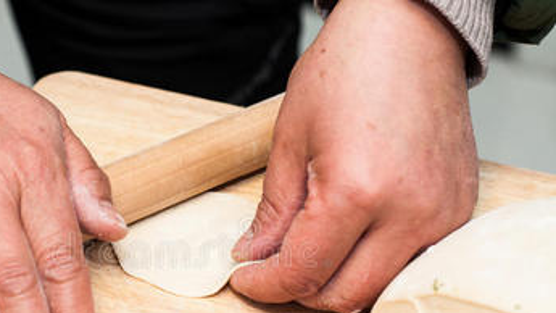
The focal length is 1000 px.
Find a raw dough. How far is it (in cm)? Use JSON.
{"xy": [187, 244], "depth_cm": 50.2}
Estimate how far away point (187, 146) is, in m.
0.52
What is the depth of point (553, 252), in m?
0.41
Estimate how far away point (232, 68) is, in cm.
63.9
